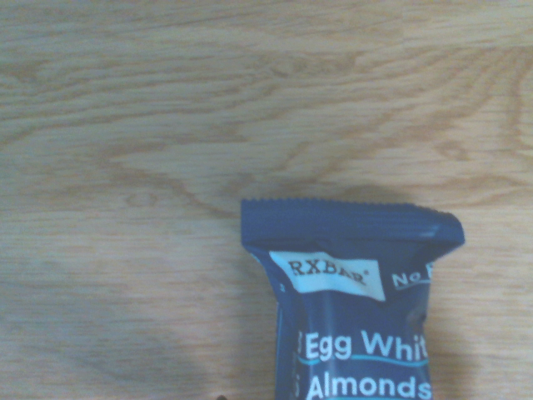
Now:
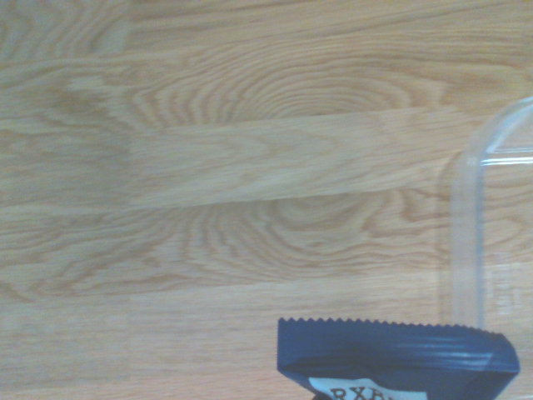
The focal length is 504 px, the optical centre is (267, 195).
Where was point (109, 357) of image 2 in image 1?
hidden
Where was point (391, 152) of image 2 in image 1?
out of view
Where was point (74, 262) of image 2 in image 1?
[298, 146]
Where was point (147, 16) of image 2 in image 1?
out of view
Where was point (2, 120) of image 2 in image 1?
out of view
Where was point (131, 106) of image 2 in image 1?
out of view
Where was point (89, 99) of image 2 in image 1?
out of view
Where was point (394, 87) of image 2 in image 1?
out of view
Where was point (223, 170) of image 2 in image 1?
out of view
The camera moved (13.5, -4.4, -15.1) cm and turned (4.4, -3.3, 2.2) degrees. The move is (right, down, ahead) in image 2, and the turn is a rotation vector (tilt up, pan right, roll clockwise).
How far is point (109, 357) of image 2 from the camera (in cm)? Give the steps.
Match in image 1: hidden, so can't triangulate
Depth by eye ≈ 30.3 cm
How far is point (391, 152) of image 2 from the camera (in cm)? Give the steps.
Match in image 1: out of view, so can't triangulate
Depth by eye ≈ 31.6 cm
